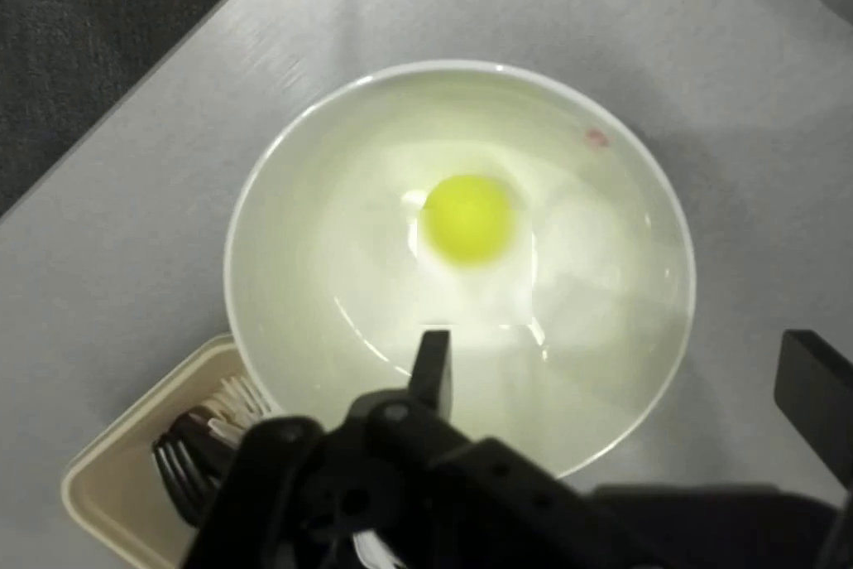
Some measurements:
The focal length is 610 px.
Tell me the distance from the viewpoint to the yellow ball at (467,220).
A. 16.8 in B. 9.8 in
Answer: B. 9.8 in
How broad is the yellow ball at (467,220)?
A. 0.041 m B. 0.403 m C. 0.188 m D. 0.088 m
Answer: A. 0.041 m
